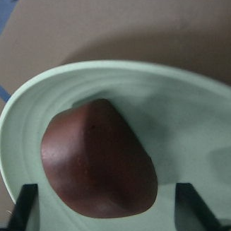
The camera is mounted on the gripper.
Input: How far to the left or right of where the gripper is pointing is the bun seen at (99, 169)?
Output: 4 mm to the left.
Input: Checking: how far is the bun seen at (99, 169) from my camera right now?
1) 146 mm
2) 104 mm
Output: 1) 146 mm
